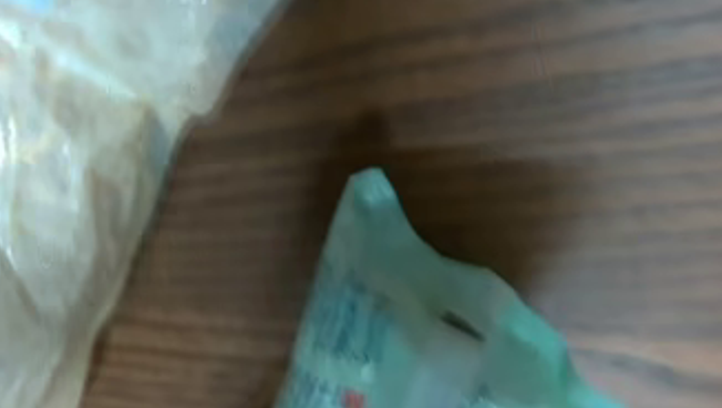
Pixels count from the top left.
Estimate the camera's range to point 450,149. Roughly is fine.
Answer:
0.18m
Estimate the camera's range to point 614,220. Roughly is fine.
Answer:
0.18m
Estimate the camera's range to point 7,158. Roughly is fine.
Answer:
0.18m
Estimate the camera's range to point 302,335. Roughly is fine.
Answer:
0.17m
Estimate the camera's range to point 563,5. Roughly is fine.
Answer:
0.16m
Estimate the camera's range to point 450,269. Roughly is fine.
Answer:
0.16m
